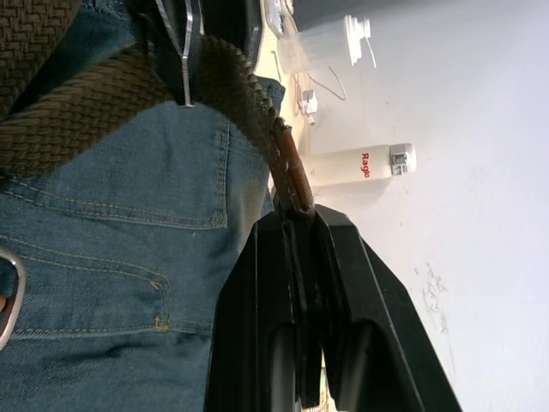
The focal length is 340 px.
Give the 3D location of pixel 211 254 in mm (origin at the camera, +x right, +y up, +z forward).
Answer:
(-60, -51, 320)

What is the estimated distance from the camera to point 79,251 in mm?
208

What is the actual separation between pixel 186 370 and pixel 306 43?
1.876 ft

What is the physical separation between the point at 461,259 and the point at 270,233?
2.084ft

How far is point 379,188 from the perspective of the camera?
695mm

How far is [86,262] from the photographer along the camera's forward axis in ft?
0.695

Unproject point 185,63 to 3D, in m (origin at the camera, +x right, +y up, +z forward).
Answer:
(-0.025, 0.038, 0.093)

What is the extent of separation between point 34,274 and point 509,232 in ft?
2.236

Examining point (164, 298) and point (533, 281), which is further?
point (533, 281)

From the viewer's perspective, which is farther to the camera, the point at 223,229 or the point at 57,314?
the point at 223,229

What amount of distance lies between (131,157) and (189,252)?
9.7cm

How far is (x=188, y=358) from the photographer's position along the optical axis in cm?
28.5

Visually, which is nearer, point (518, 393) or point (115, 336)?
point (115, 336)

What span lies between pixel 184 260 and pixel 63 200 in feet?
0.386

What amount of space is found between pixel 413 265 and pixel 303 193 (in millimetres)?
613

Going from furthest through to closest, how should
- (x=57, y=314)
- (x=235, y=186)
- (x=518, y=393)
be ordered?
1. (x=518, y=393)
2. (x=235, y=186)
3. (x=57, y=314)

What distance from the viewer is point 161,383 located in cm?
26.0

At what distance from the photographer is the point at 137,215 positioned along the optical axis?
0.255 m

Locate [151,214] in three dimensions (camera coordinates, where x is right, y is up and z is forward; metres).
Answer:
(-0.098, -0.010, 0.267)

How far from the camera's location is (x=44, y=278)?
0.187 meters

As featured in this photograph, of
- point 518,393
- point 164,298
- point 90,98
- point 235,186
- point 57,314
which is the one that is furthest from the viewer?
point 518,393

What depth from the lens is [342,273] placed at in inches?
2.52

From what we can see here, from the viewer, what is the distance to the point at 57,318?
193 mm
